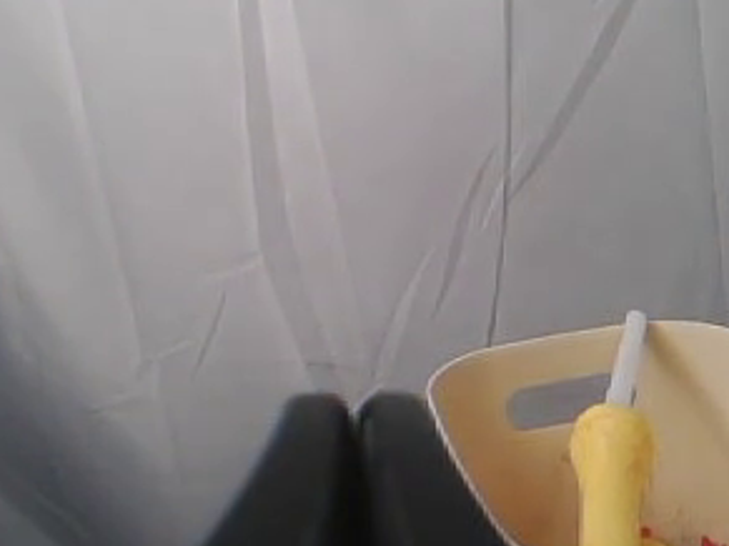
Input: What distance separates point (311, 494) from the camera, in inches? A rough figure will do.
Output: Roughly 4 inches.
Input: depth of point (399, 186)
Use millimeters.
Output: Looks like 824 millimeters.
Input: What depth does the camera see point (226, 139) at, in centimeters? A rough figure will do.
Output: Around 81 centimeters.
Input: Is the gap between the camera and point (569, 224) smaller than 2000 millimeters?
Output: yes
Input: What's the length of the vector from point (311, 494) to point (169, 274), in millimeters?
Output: Roughly 754 millimeters in a straight line.
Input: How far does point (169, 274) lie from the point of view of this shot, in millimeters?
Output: Close to 840 millimeters.
